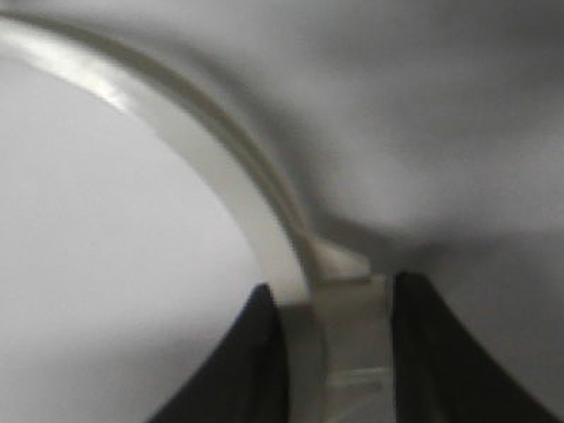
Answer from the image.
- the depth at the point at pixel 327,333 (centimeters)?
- ~11.0 cm.
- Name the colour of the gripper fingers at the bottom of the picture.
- The gripper fingers are black.
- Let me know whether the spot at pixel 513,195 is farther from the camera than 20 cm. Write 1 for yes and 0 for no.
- 0
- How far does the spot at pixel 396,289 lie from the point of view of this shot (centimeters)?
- ~11.0 cm.
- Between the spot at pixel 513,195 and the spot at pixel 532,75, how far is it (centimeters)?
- ~2.1 cm.
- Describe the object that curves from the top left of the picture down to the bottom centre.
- It is a pale, curved band that looks like part of a hoop or rim.
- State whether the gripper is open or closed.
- Mostly closed, around the pale band
